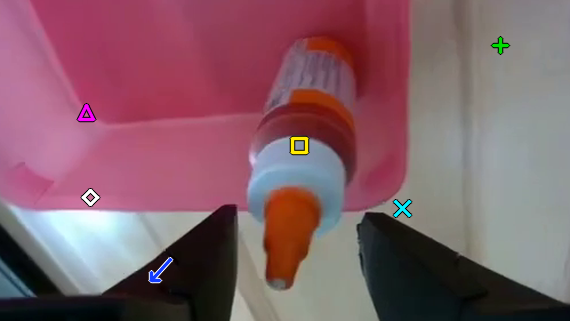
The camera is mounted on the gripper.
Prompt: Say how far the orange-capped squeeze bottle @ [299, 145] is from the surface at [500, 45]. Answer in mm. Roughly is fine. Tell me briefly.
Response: Estimated: 117 mm.

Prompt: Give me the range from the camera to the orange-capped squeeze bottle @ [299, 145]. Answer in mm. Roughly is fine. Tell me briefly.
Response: About 101 mm.

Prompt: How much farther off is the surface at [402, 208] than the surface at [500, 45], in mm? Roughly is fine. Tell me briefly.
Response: The surface at [402, 208] sits 60 mm further back.

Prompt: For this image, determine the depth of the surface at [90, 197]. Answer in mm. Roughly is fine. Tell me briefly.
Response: Looks like 169 mm.

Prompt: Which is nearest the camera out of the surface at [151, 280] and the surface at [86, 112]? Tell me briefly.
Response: It's the surface at [151, 280].

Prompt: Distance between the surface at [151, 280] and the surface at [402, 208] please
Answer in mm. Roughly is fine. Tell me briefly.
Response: Estimated: 185 mm.

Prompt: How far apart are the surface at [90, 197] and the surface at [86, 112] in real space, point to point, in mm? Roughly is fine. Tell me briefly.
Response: Estimated: 70 mm.

